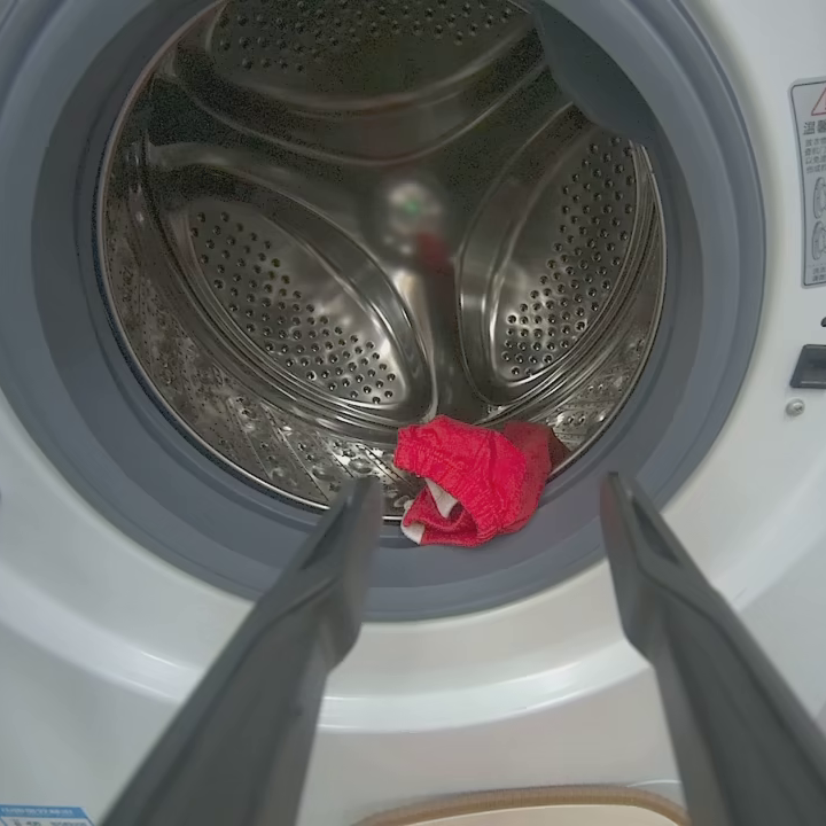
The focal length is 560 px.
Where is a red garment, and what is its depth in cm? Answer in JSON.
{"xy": [486, 466], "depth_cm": 33.0}
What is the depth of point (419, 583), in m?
0.316
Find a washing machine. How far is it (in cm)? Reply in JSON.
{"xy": [263, 227], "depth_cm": 49.7}
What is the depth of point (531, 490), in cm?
33.8
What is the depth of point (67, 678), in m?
0.290
